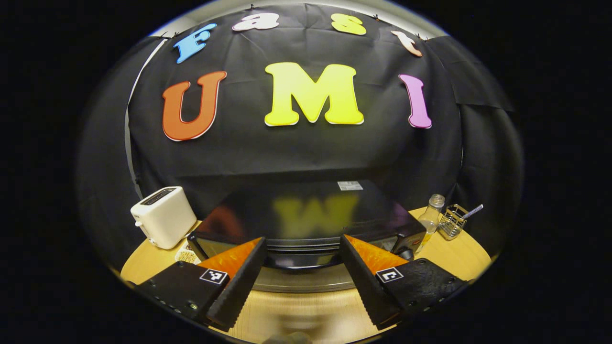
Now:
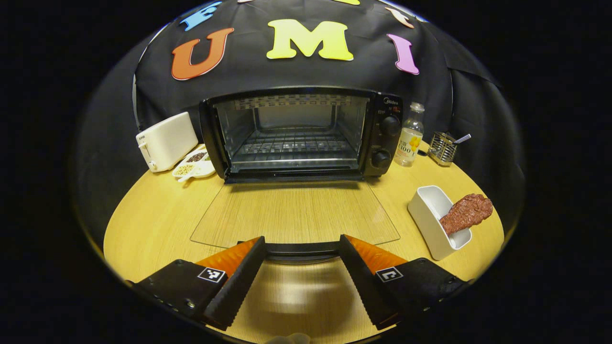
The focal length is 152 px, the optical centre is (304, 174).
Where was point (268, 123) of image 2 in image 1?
hidden
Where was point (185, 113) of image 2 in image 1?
[180, 190]
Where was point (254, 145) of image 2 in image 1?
hidden
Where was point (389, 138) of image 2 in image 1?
hidden
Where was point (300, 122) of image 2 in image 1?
hidden
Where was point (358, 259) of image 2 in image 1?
on the gripper
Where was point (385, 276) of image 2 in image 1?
on the gripper
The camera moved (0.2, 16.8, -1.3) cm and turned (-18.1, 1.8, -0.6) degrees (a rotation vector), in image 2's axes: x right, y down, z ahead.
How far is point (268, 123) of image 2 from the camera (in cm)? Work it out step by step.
Match in image 1: hidden, so can't triangulate
Estimated depth ≈ 39.3 cm
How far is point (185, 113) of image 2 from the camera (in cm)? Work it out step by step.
Match in image 1: (180, 190)
Lens distortion: too large to triangulate
Estimated depth ≈ 35.1 cm
